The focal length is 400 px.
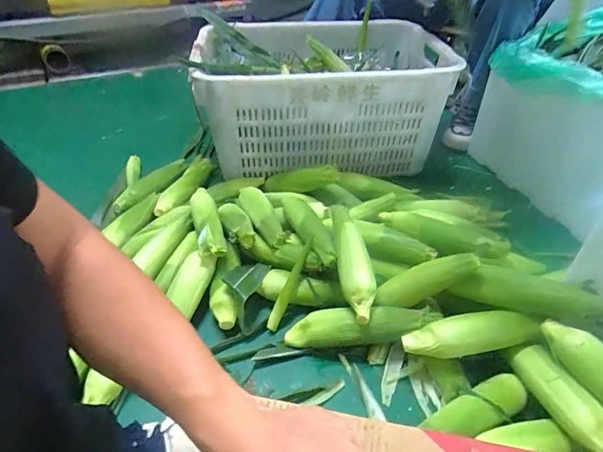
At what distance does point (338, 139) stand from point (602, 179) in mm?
722

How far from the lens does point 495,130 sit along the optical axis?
1.13m

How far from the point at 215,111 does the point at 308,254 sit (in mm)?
373

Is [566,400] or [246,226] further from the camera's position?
[246,226]

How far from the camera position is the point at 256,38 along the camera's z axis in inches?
43.88

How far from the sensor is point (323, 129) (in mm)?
945

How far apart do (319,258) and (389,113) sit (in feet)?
1.40

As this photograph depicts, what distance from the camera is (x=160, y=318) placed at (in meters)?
0.35

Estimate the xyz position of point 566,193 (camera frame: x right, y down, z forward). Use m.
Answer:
(0.778, -0.096, 1.175)

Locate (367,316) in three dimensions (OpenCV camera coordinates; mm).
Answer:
(101, 140, 617)

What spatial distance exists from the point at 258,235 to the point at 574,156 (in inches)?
35.23

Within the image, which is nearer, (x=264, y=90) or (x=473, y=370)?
(x=473, y=370)

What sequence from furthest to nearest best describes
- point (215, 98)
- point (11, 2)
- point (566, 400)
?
point (11, 2) > point (215, 98) > point (566, 400)

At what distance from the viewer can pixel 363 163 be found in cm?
102.9

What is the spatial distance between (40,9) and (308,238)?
1544mm

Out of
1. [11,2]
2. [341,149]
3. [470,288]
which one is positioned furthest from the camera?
[11,2]

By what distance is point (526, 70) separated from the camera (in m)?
0.89

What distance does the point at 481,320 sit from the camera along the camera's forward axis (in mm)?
586

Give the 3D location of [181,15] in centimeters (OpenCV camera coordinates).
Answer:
(-49.2, -86.4, 164.0)

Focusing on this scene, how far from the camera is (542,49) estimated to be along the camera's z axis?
0.91 m

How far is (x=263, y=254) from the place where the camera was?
0.76 meters

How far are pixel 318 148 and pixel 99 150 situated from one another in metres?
1.07

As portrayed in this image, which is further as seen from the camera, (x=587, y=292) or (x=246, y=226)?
(x=246, y=226)
